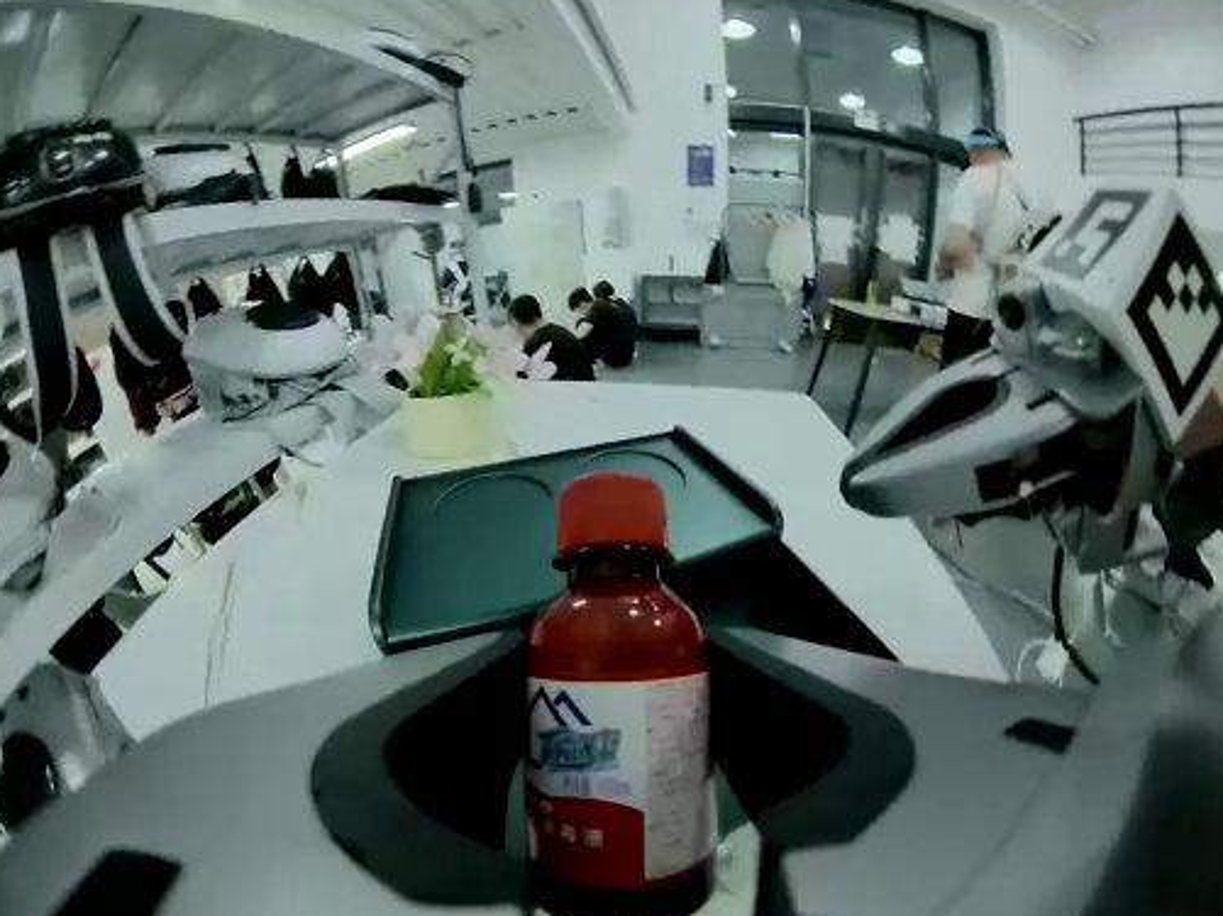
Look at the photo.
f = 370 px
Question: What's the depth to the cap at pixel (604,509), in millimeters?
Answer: 88

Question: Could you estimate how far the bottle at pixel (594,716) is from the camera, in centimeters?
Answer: 7.0

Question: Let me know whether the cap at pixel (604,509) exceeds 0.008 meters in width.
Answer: Yes.

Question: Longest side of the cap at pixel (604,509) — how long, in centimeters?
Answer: 2.6

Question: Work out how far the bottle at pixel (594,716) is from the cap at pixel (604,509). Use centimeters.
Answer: 4.7

